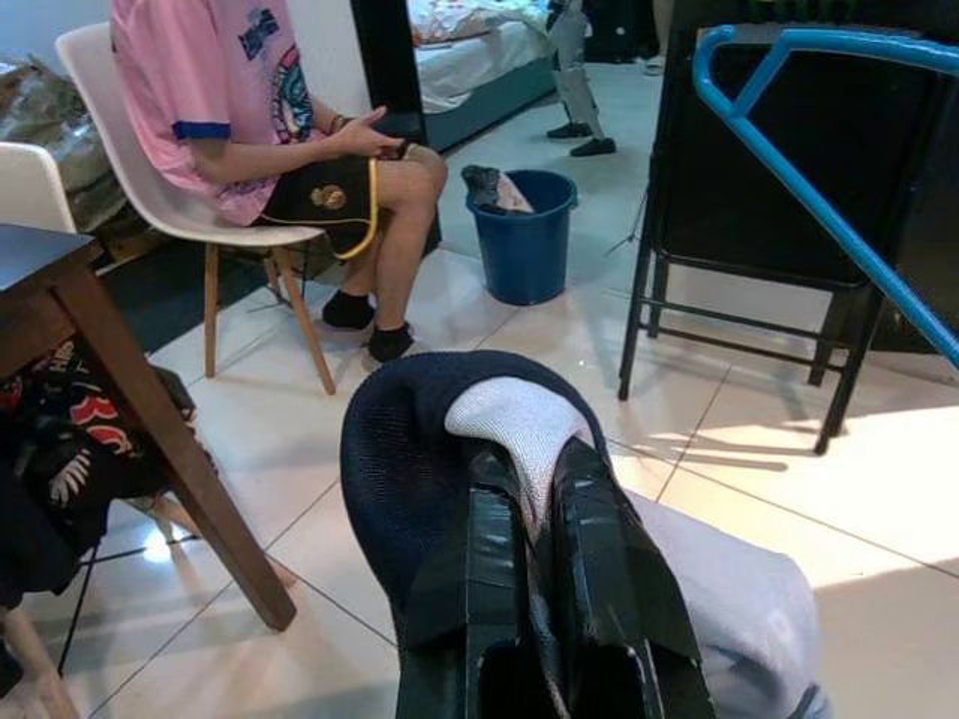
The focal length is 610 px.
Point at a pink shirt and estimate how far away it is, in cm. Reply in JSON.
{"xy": [212, 68], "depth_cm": 97.0}
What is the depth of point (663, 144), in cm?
100.8
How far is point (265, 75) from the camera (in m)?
1.096
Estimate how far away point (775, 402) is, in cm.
118.9
